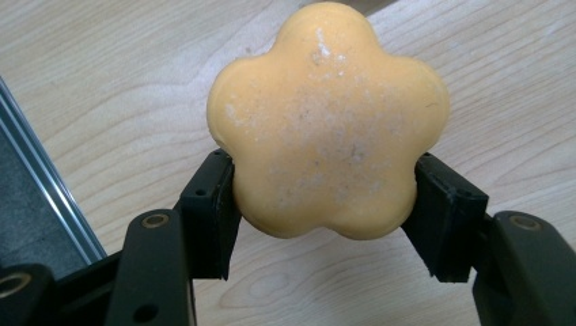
Is the yellow flower-shaped soap bar located at column 329, row 109 small enough across to fit a 6 inches opening? True or false?
=> true
What's the z-distance of the yellow flower-shaped soap bar located at column 329, row 109 from the camera? Answer in inches.
=> approximately 3.0 inches
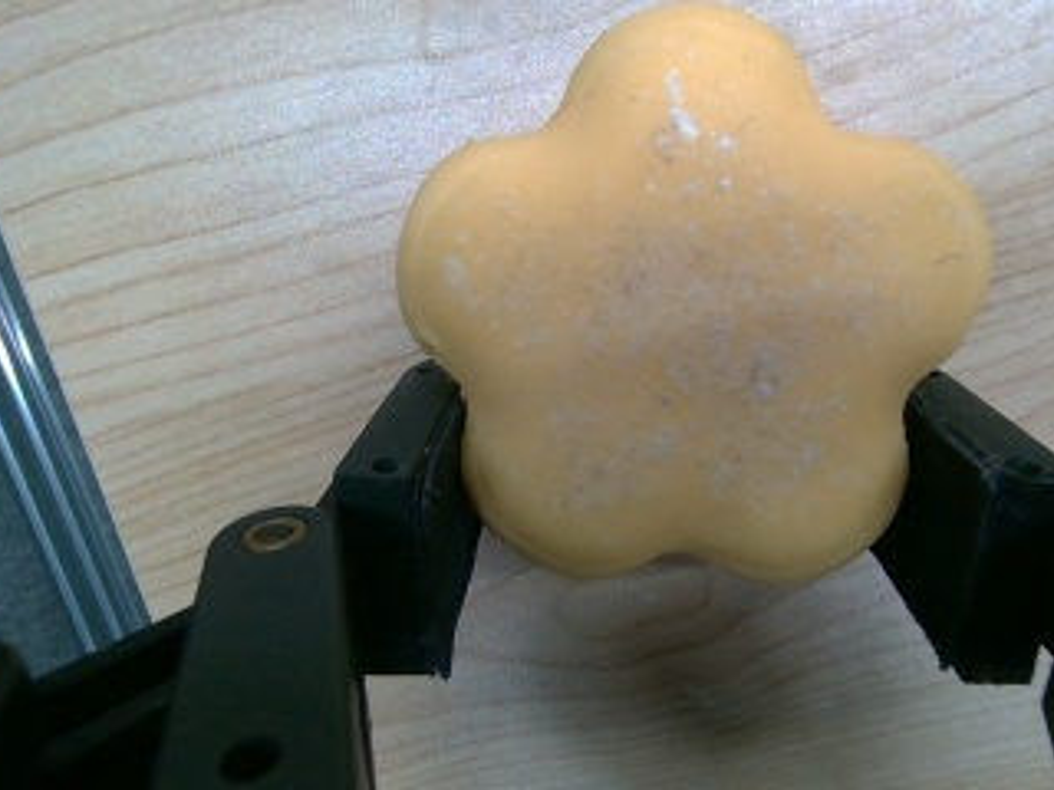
What's the z-distance of the yellow flower-shaped soap bar located at column 696, row 264 from the camera? Answer in inches.
=> approximately 2.8 inches
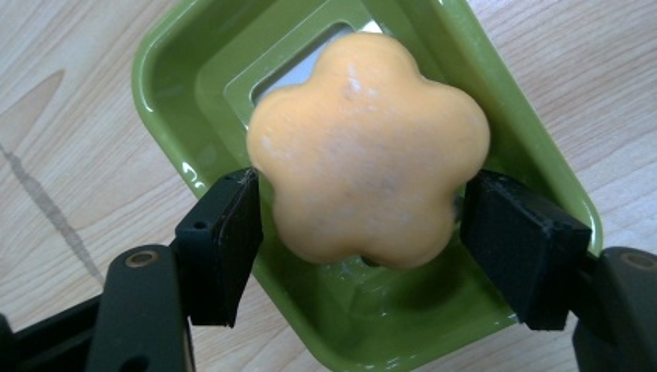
What's the z-distance of the yellow flower-shaped soap bar located at column 368, row 135 from the camera? Answer in inches.
=> approximately 2.8 inches
